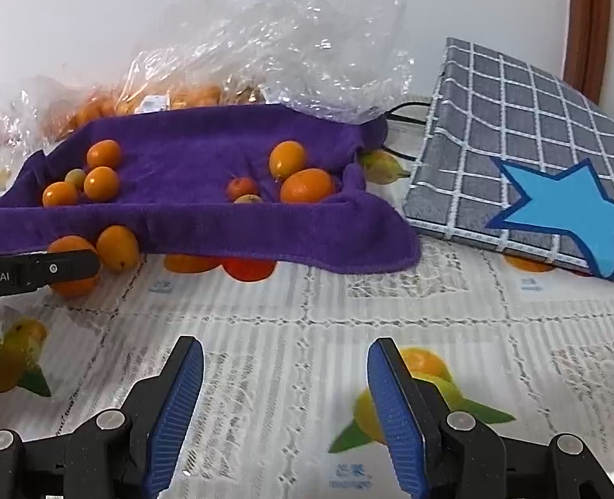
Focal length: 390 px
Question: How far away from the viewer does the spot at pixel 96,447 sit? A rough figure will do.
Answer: Depth: 6 centimeters.

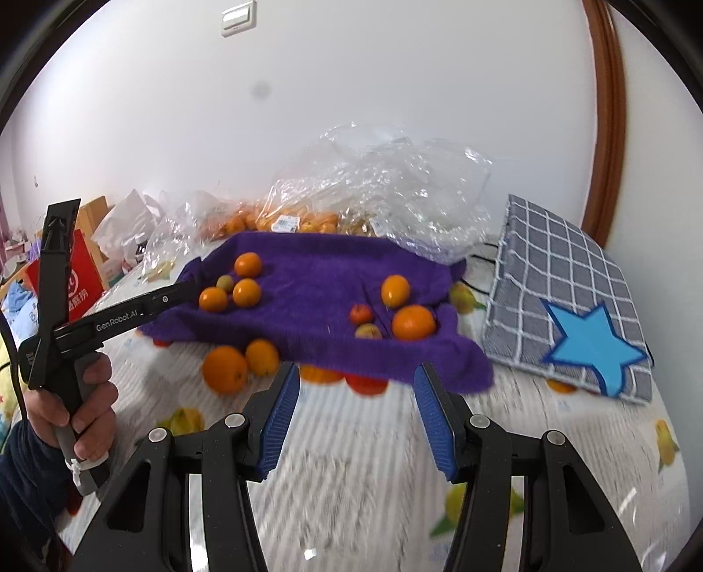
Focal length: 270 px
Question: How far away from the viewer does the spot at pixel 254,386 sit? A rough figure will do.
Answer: Depth: 23 centimeters.

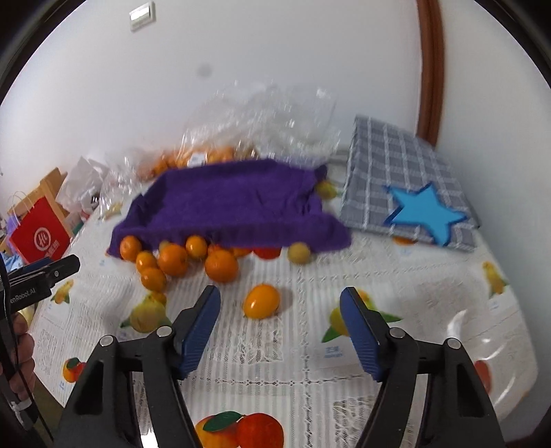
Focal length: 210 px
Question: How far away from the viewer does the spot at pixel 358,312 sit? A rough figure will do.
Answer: Depth: 9 centimeters.

